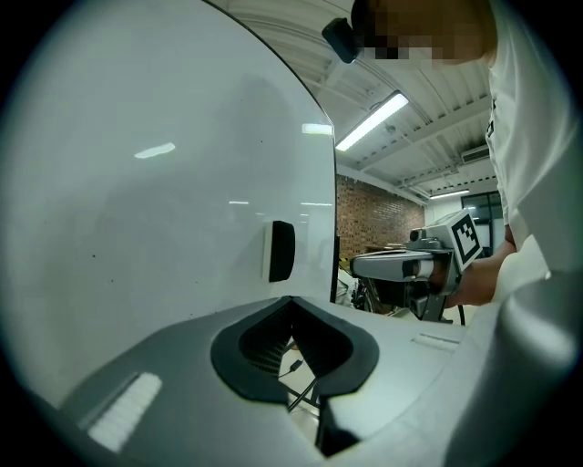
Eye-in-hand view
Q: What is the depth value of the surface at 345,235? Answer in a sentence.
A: I'd estimate 2.87 meters.
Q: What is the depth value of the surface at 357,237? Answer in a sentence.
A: I'd estimate 2.95 meters.
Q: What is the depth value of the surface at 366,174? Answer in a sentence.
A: I'd estimate 3.19 meters.
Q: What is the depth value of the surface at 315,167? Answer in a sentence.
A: I'd estimate 0.46 meters.
